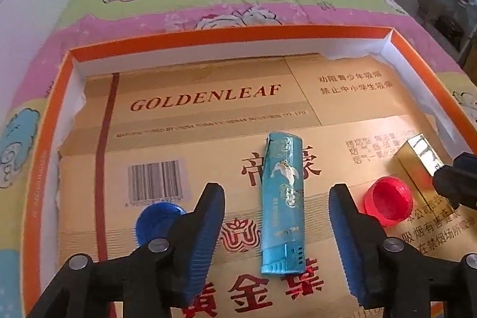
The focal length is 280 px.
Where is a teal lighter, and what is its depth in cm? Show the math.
Location: (282, 182)
Edges: (262, 203), (303, 203)
Size in the image = 303 - 262 = 41 px
True size: about 2.2 cm
Depth = focal length * true size / size in the image = 280 * 2.2 / 41 = 15.0 cm
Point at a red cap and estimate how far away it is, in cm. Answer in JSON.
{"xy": [389, 201], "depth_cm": 16.2}
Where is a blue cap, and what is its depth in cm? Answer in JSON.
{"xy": [155, 222], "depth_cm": 12.6}
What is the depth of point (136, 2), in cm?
29.9
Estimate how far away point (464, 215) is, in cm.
16.7
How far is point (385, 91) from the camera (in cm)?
23.9
